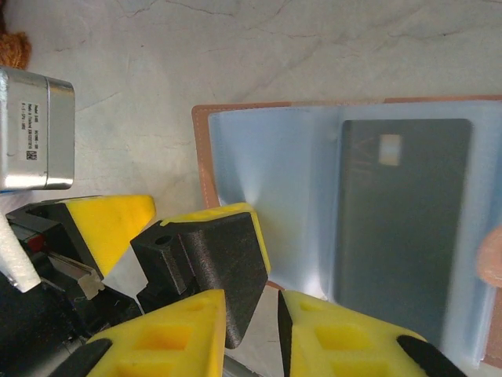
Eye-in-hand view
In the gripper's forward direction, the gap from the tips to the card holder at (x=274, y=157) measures 7.5 centimetres.
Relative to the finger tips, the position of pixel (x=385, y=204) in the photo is higher.
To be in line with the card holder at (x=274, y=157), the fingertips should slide 1.2 centimetres right.
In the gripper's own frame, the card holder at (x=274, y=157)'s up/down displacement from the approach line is 2.0 centimetres up.
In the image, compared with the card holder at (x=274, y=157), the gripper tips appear lower.
